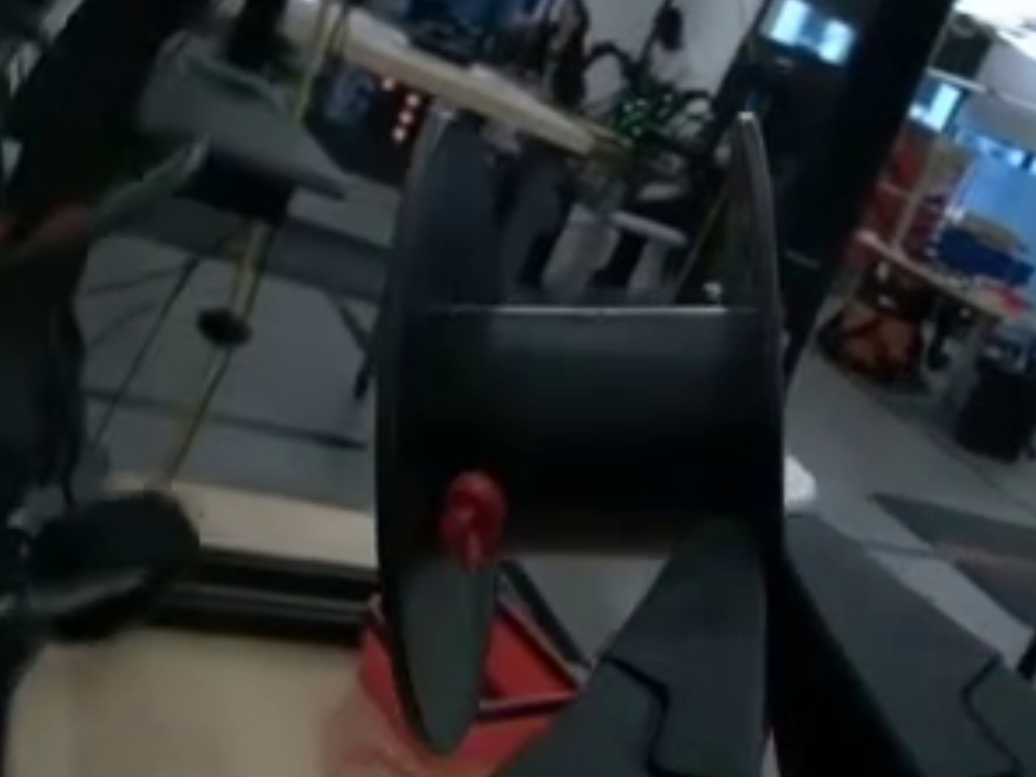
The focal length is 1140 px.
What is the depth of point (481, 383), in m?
0.119
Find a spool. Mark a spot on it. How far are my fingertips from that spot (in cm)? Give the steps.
Where the fingertips would meet: at (767, 563), depth ≈ 10.9 cm
Spool: at (596, 404), depth ≈ 12.0 cm
Ahead = object depth − fingertip depth = 12.0 − 10.9 = 1.1 cm
Right of the fingertips ≈ -1.7 cm
Down from the fingertips ≈ -1.5 cm
Total distance = √(ahead² + right² + down²) = √(1.1² + (-1.7)² + (-1.5)²) = 2.5 cm
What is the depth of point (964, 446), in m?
5.463
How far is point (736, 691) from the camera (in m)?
0.070
